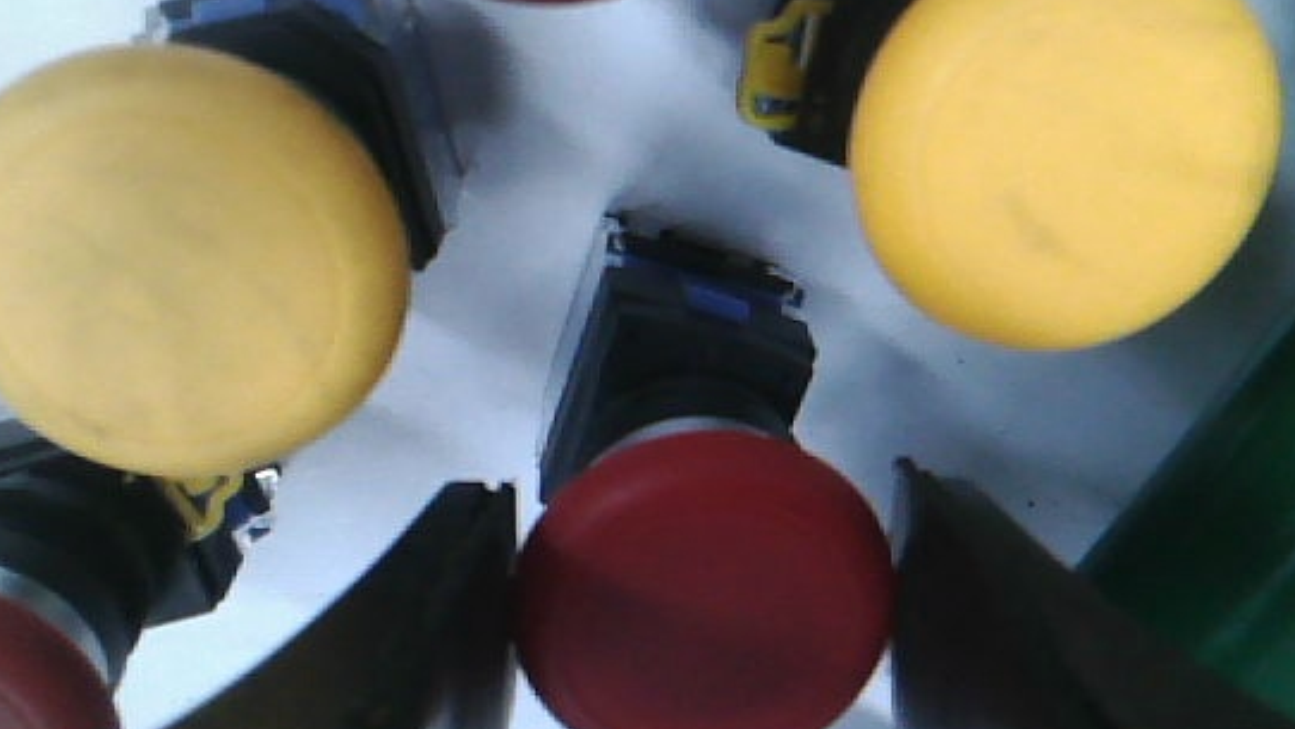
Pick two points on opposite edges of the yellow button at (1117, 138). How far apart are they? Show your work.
Physical size: about 3.8 cm
Edges: (851, 138), (1279, 138)
Size in pixels = 1279 - 851 = 428 px
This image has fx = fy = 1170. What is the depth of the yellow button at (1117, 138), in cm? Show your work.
Distance = focal length * physical size / size in pixels = 1170 * 3.8 / 428 = 10.4 cm
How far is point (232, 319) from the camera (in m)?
0.100
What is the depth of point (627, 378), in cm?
14.8
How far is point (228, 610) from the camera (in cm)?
19.7
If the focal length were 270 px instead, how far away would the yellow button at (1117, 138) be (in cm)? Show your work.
Distance = focal length * physical size / size in pixels = 270 * 3.8 / 428 = 2.4 cm
